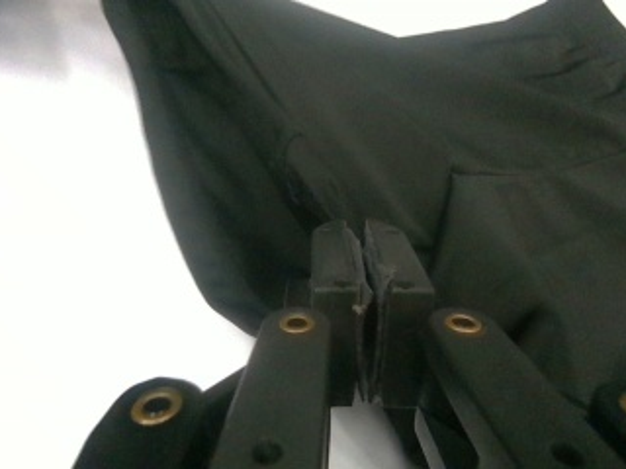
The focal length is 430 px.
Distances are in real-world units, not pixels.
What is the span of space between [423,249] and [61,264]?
157 millimetres

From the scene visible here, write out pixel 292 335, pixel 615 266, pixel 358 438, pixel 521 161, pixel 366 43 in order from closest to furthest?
pixel 292 335 → pixel 358 438 → pixel 615 266 → pixel 521 161 → pixel 366 43

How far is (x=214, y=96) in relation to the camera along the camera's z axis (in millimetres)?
219

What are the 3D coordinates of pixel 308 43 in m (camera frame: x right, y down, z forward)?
(-0.003, -0.111, 0.247)

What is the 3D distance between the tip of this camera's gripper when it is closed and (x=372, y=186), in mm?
94

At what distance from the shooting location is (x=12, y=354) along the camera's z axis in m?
0.164

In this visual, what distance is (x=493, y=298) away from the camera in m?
0.170

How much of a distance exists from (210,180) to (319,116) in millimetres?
66

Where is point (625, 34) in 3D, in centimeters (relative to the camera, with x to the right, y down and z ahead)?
(19.9, -12.8, 27.0)

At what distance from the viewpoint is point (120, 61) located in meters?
0.255

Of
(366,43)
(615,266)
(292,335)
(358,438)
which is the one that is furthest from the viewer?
(366,43)

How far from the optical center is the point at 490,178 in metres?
0.204

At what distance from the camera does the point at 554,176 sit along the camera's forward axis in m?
0.207

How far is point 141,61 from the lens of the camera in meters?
0.229

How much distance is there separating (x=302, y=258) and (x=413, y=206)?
0.188 feet

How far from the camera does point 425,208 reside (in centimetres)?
19.4

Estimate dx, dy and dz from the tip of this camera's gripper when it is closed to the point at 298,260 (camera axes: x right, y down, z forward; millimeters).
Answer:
(-15, 5, 70)

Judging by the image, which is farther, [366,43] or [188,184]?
[366,43]

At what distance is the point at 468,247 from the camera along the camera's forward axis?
0.595ft

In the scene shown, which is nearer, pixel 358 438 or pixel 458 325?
pixel 458 325

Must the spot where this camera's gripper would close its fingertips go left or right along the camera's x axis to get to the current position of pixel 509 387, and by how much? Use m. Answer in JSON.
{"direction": "right", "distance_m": 0.018}

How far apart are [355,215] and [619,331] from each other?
0.380 ft

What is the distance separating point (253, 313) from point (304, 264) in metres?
0.029

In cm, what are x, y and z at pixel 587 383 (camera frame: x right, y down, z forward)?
(9.8, 5.4, 15.1)

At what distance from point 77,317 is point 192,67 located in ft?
0.448

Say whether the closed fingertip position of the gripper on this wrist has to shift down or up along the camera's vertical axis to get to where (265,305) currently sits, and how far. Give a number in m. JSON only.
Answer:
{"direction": "down", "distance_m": 0.023}
